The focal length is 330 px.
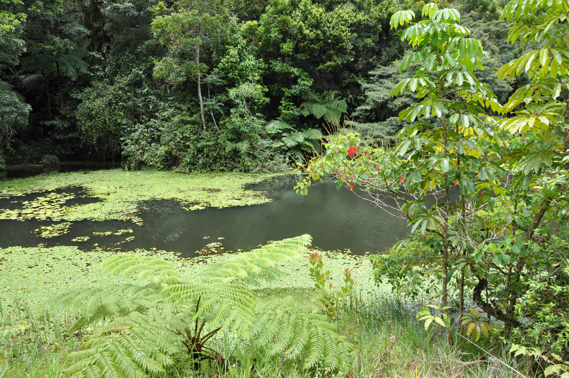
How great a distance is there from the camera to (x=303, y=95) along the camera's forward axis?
998 cm

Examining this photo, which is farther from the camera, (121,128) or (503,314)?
(121,128)

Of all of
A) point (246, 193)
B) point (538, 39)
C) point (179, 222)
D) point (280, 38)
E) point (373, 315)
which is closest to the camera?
point (538, 39)

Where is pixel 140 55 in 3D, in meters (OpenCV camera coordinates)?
(-4.22, -3.91, 9.58)

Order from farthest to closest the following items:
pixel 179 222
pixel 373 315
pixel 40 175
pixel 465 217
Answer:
pixel 40 175
pixel 179 222
pixel 373 315
pixel 465 217

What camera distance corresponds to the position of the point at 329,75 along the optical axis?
10828mm

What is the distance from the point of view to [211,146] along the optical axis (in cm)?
825

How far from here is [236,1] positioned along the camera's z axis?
9875 mm

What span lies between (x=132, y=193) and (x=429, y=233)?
5.72 m

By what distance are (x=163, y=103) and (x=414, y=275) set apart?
335 inches

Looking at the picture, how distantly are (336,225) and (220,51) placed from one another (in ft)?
21.4

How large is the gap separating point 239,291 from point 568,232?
1336 millimetres

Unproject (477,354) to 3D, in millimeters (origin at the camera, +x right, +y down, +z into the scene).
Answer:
(868, 745, 1472)

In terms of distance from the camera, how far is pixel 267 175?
26.3ft

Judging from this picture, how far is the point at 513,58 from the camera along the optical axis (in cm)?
919

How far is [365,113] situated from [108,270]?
9239 millimetres

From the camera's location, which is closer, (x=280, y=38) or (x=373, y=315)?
(x=373, y=315)

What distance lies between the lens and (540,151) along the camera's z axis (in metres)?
1.22

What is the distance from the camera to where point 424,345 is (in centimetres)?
140

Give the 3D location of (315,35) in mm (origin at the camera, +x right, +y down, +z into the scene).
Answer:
(872, -4319, 9211)

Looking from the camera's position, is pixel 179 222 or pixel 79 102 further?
pixel 79 102

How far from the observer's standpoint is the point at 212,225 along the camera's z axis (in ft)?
14.9

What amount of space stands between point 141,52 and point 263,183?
5847 mm
